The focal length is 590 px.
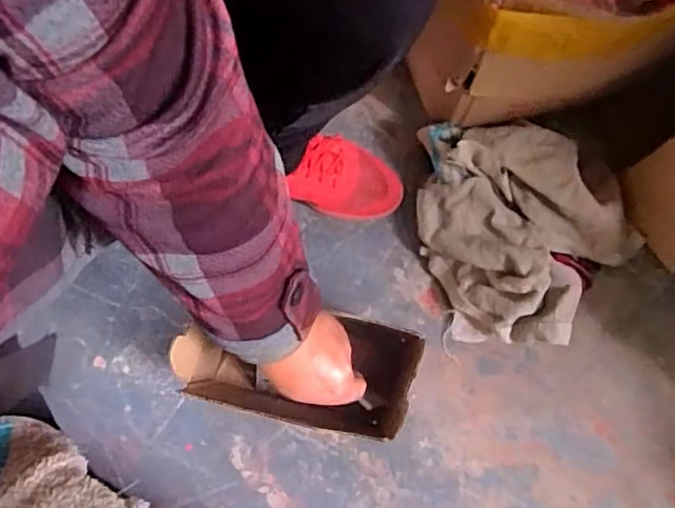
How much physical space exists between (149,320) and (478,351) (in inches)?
15.29

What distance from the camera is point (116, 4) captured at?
0.180 m

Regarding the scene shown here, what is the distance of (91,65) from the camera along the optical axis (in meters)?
0.188

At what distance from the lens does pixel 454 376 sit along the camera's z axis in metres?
0.690

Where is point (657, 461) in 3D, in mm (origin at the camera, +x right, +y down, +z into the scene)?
(366, 237, 676)

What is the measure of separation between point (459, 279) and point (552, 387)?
167 mm

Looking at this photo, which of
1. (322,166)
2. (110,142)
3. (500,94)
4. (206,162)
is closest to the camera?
(110,142)

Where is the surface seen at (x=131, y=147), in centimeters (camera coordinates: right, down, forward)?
(-8.0, -4.1, 22.8)

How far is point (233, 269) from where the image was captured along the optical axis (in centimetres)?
33.5

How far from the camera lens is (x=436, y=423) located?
2.230 ft

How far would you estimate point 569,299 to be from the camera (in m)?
0.625

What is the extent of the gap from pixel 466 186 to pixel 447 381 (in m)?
0.226

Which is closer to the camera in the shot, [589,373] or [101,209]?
[101,209]

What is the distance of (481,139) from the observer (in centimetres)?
65.7

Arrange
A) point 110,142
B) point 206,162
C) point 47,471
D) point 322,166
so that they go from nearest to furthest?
point 47,471
point 110,142
point 206,162
point 322,166

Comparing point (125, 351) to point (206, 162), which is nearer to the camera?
point (206, 162)

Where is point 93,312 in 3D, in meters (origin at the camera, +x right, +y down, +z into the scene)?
(-0.289, 0.070, 0.694)

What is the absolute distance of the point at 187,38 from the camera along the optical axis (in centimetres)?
22.1

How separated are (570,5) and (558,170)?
195mm

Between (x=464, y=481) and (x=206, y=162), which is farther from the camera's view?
(x=464, y=481)

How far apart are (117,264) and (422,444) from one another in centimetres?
41.6

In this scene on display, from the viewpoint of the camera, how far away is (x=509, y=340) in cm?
65.9

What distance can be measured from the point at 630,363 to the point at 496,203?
24.9cm
